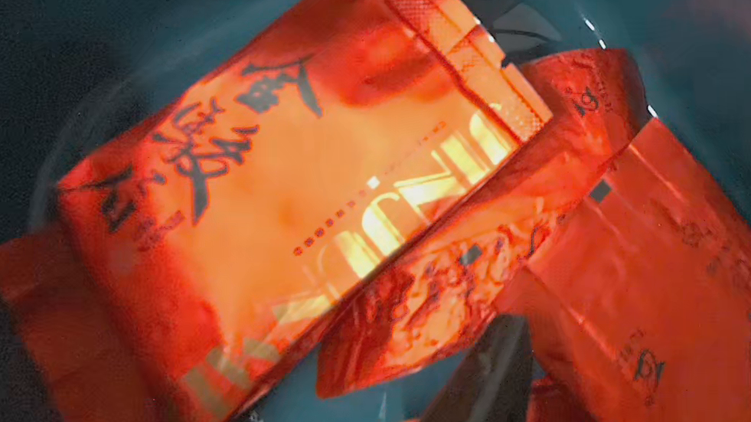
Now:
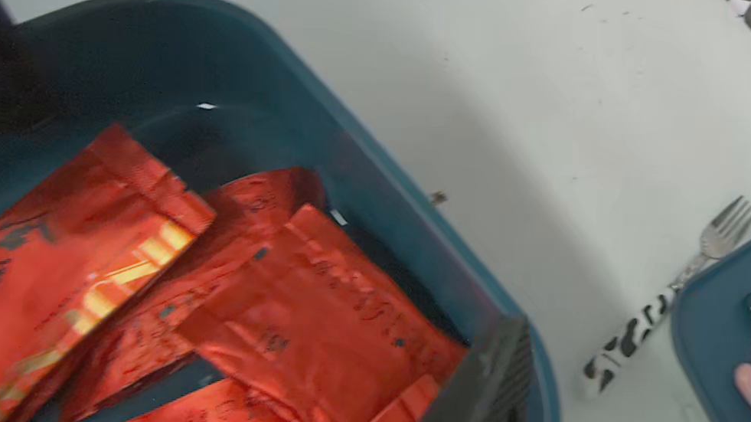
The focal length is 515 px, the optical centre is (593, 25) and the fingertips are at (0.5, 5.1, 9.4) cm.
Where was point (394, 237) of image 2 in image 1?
out of view
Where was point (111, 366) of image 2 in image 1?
[395, 327]
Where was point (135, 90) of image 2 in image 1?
out of view
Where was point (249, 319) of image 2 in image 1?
[601, 310]
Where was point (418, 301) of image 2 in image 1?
out of view
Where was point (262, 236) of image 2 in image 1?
[595, 157]
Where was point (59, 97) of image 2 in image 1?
out of view
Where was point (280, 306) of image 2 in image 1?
[640, 293]
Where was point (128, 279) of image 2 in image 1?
[424, 199]
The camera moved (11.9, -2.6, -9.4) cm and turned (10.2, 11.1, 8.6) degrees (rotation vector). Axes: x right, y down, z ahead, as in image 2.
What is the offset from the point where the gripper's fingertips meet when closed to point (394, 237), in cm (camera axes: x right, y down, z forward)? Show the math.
Match in image 1: out of view, so can't triangulate
Depth: about 22.8 cm
Right of the camera: about -8.9 cm
Down from the camera: about 8.7 cm
Offset = (right, down, depth) - fingertips = (-8.9, 8.7, 22.8) - (0.5, 5.1, 9.4) = (-9.4, 3.6, 13.4) cm
Between the fingers? no
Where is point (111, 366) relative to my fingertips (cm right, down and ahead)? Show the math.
Match in image 1: (395, 327)
Lens distortion: small
With the camera's turn undone = (395, 327) rotated by (-10.2, -11.1, -8.6) degrees = (298, 552)
Shift in x = 298 - 111 = 187 px
Pixels from centre = 298 - 593 = -295 px
Depth = (focal length * move right - pixels from centre * move ahead) / shift = (515 * 11.9 - (-295) * (-9.4)) / 187 = (6128.5 - 2773) / 187 = 3355.5 / 187 = 17.9 cm
Right of the camera: about -16.9 cm
Down from the camera: about 11.0 cm
Offset = (right, down, depth) - fingertips = (-16.9, 11.0, 17.9) - (0.5, 5.1, 9.4) = (-17.4, 5.9, 8.5) cm
Between the fingers? no
